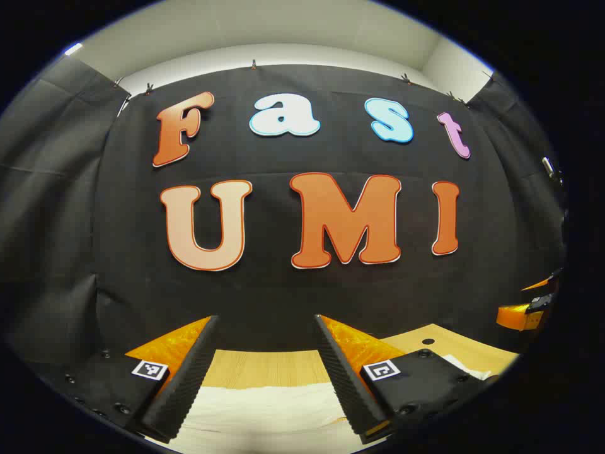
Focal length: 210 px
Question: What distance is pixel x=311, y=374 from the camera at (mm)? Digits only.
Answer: 493

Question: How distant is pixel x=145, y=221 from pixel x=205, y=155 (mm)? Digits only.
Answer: 305

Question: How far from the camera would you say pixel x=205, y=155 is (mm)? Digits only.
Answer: 538

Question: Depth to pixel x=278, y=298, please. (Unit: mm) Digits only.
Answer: 578

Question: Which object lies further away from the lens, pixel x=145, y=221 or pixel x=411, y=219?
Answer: pixel x=411, y=219

